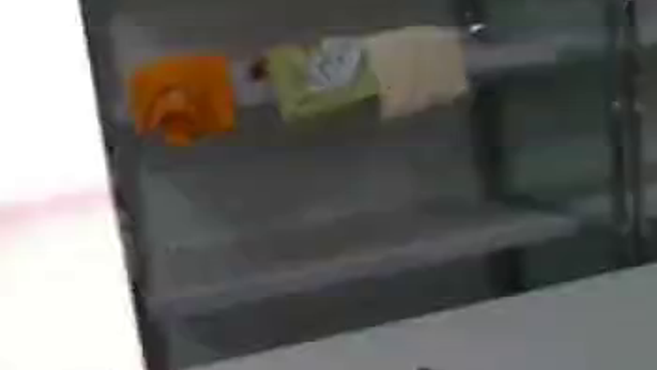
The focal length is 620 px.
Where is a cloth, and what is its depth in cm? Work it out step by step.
Location: (183, 89)
Edges: (130, 101), (235, 101)
Size in pixels = 235 - 130 = 105 px
True size ~ 18.6 cm
Depth = focal length * true size / size in pixels = 620 * 18.6 / 105 = 109.8 cm
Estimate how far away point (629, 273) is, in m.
0.705
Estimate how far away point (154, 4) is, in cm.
145.6
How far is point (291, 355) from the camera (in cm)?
62.1
